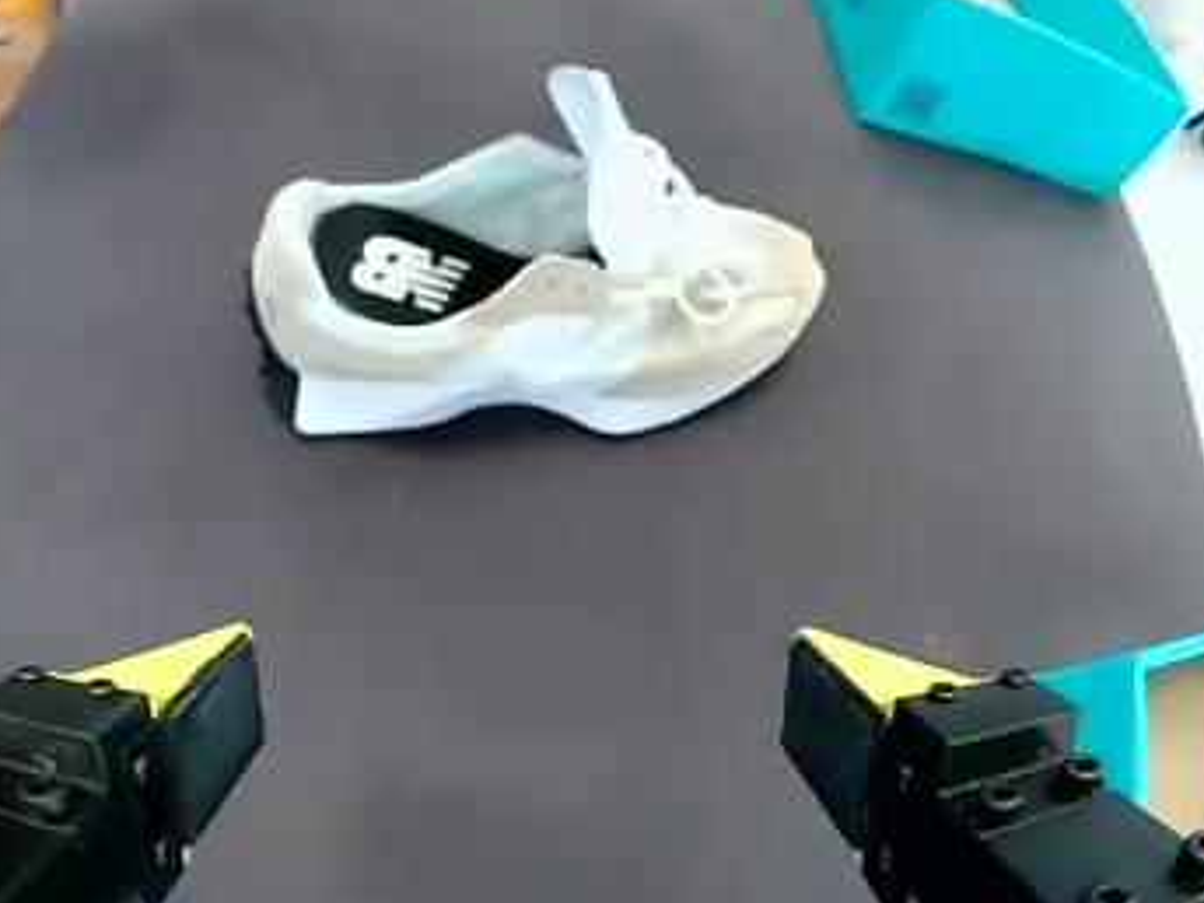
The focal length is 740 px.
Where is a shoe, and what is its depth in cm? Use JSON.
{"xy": [533, 274], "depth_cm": 27.6}
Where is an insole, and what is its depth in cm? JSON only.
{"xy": [400, 267], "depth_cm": 31.7}
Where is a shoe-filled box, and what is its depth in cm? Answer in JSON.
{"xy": [1016, 57], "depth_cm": 41.4}
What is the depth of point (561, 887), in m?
0.274
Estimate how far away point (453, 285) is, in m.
0.328
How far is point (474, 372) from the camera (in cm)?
31.5
